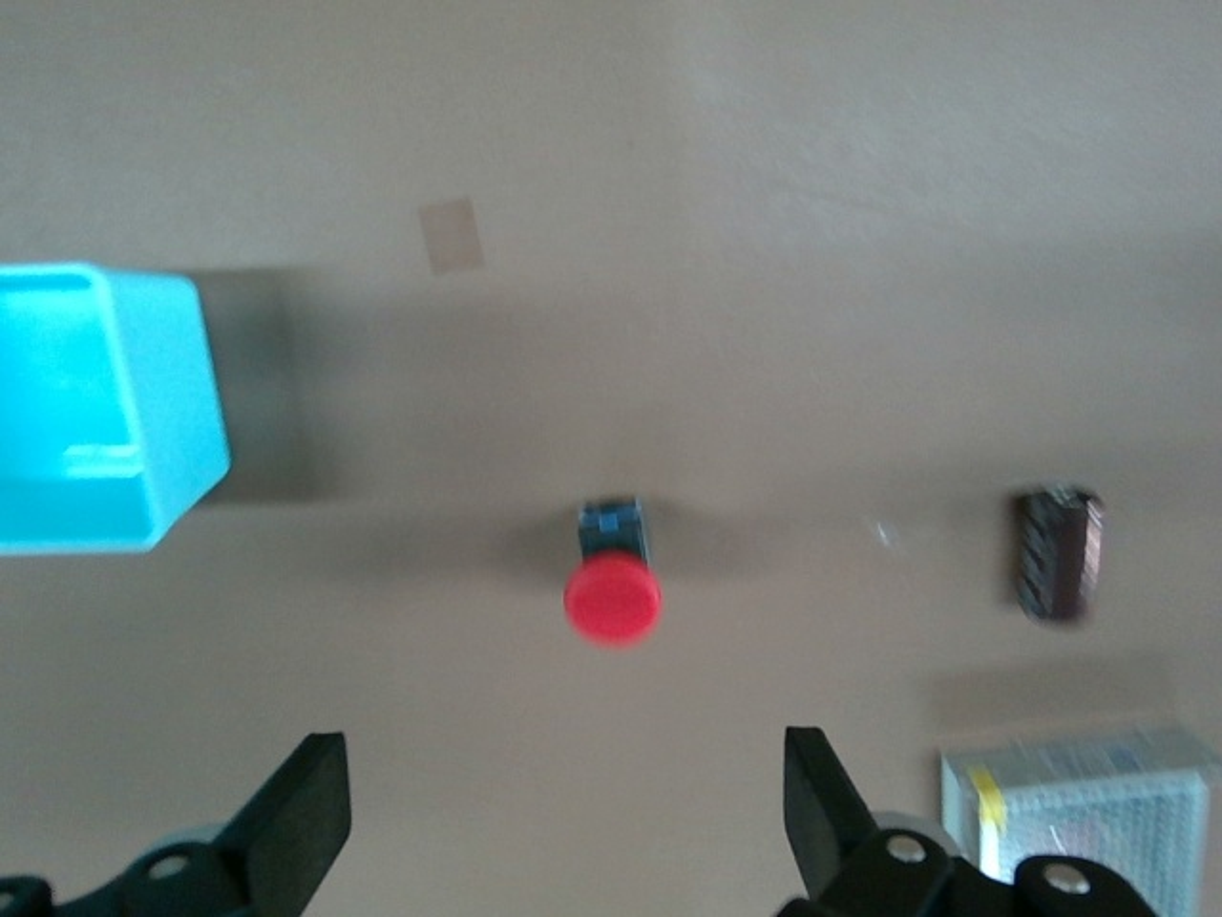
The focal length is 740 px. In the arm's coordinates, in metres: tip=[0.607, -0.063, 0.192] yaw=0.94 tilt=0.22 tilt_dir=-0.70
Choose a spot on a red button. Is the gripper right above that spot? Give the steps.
Red button: at (613, 593)
Where the gripper would land: (601, 470)
Offset right in the picture ≈ 0.006 m
Offset up in the picture ≈ -0.027 m
Picture right, in the arm's axes = (cos(yaw), sin(yaw)) = (cos(0.94), sin(0.94)) = (0.590, 0.808)
Picture up, in the arm's axes = (-sin(yaw), cos(yaw)) = (-0.808, 0.590)
Move = offset right · picture right + offset up · picture up = 0.006 · (0.590, 0.808) + (-0.027) · (-0.808, 0.590) = (0.025, -0.011) m
New position = tip + move = (0.607, -0.063) + (0.025, -0.011) = (0.632, -0.074) m
Length of the move = √(0.025² + (-0.011)²) = 0.027 m
Lined up (within 0.02 m)? 0.027 ≥ 0.02, so no
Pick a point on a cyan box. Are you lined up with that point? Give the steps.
Cyan box: at (111, 428)
Where the gripper would land: (601, 470)
Offset right in the picture ≈ -0.230 m
Offset up in the picture ≈ 0.024 m
Picture right, in the arm's axes = (cos(yaw), sin(yaw)) = (cos(0.94), sin(0.94)) = (0.590, 0.808)
Picture up, in the arm's axes = (-sin(yaw), cos(yaw)) = (-0.808, 0.590)
Move = offset right · picture right + offset up · picture up = -0.230 · (0.590, 0.808) + 0.024 · (-0.808, 0.590) = (-0.155, -0.172) m
New position = tip + move = (0.607, -0.063) + (-0.155, -0.172) = (0.452, -0.235) m
Length of the move = √((-0.155)² + (-0.172)²) = 0.232 m
Lined up (within 0.02 m)? 0.232 ≥ 0.02, so no
